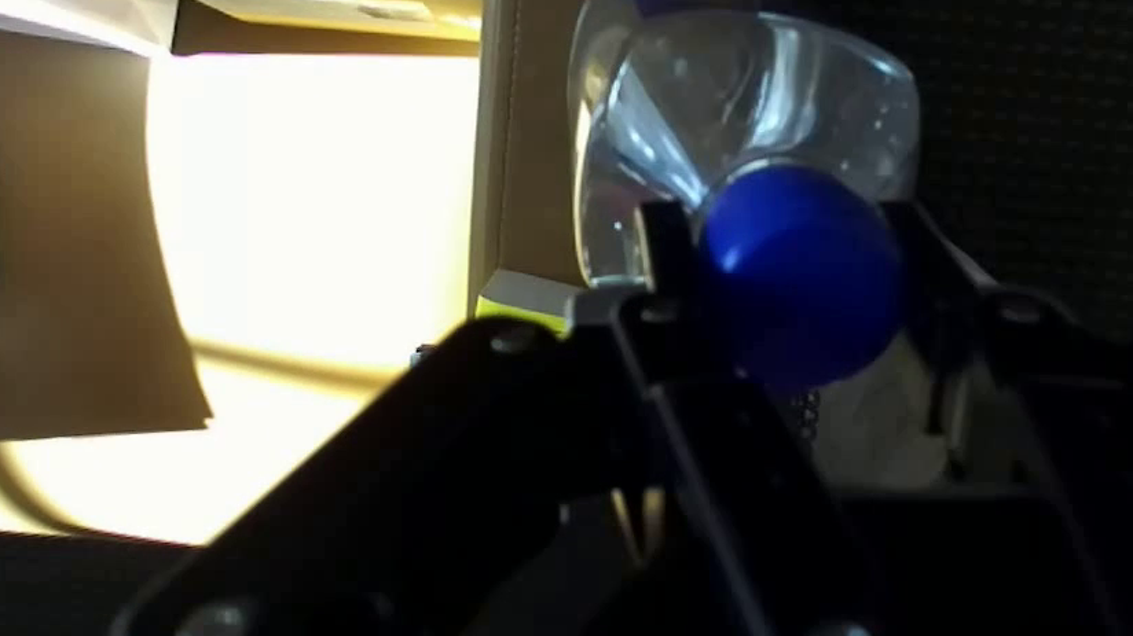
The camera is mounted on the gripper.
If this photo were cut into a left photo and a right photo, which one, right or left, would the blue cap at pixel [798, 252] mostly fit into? right
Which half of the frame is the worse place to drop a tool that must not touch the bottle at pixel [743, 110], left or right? right
